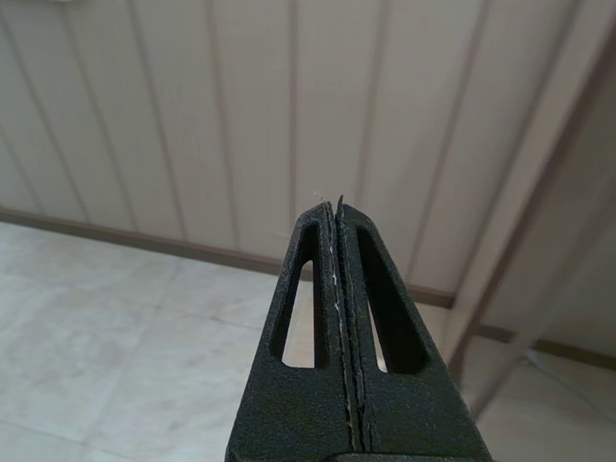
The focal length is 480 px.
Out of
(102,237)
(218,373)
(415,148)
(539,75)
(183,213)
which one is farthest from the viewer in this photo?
(102,237)

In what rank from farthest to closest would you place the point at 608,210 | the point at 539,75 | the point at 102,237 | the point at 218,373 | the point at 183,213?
the point at 102,237 → the point at 183,213 → the point at 218,373 → the point at 539,75 → the point at 608,210

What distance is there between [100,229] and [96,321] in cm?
22.1

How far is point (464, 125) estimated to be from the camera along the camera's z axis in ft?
2.307

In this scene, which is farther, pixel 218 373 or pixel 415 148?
pixel 218 373

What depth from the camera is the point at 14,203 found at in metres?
1.058

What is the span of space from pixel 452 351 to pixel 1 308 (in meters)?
0.870

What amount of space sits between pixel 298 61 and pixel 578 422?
29.84 inches

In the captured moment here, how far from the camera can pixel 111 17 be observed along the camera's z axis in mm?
704

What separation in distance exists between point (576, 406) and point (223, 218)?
723mm

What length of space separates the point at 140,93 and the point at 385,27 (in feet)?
1.329

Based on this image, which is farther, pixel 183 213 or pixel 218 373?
pixel 183 213

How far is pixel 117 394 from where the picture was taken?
0.839 meters

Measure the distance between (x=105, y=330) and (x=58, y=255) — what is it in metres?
0.239

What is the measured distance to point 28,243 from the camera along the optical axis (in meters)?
1.063

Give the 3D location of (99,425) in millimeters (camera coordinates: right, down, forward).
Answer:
(-352, 329, 803)

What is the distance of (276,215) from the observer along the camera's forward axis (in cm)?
91.2

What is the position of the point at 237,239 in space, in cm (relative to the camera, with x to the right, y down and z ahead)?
(-14.3, 1.8, 98.2)

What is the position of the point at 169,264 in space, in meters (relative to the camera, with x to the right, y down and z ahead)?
(-0.294, 0.073, 1.026)

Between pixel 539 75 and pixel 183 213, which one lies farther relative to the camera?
pixel 183 213

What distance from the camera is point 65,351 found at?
891 millimetres

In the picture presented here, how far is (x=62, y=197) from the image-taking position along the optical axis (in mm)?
1010

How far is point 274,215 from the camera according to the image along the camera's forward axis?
35.93 inches
